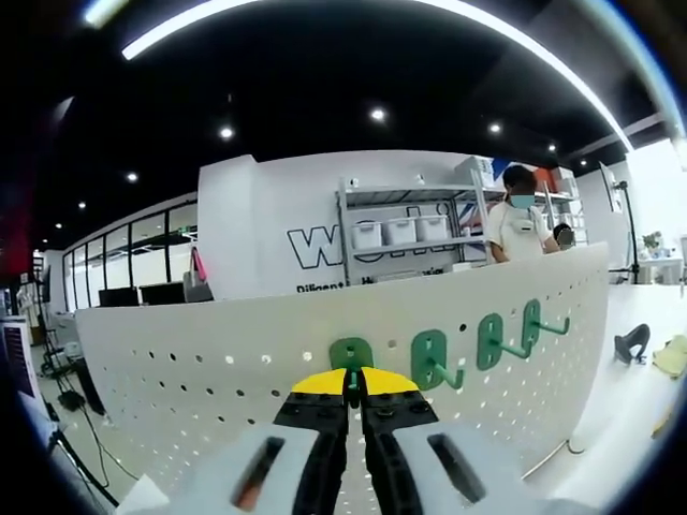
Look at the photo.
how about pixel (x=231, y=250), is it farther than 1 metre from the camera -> yes
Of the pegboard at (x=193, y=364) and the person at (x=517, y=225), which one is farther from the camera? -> the person
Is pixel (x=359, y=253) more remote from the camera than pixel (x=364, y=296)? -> yes
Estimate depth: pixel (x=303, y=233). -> 2.53 metres
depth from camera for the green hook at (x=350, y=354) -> 0.13 metres
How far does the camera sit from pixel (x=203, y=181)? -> 2.20 metres
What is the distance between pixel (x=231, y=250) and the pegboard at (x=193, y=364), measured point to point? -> 2.43 metres
